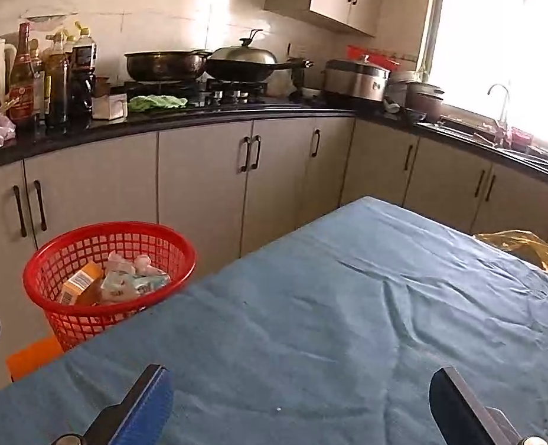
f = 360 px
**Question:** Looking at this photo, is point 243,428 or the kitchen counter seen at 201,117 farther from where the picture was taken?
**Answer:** the kitchen counter seen at 201,117

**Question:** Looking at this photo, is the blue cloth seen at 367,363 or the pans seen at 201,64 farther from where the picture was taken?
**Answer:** the pans

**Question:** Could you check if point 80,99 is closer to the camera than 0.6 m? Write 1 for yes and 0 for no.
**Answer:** 0

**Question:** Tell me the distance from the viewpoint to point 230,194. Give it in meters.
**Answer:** 1.30 m

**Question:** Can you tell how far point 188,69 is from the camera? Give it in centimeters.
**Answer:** 114 cm

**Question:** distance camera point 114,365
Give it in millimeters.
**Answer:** 250 mm

